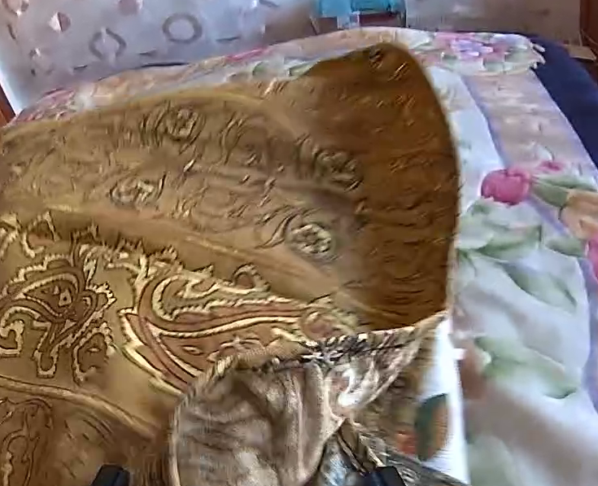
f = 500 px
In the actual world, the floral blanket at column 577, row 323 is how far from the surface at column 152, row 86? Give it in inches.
Approximately 42.6 inches.
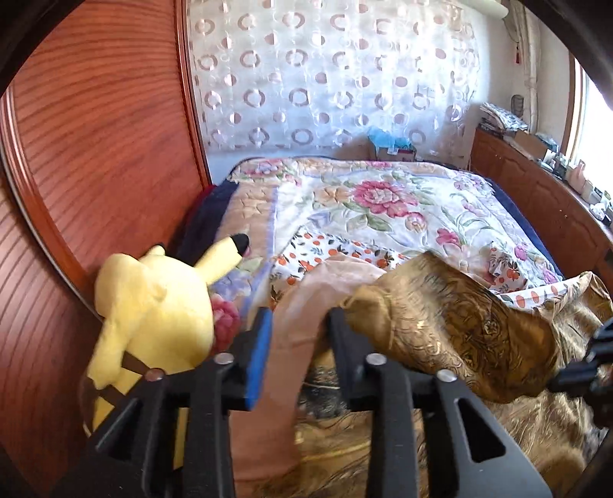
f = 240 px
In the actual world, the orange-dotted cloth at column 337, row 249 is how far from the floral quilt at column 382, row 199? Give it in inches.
Approximately 13.5 inches.
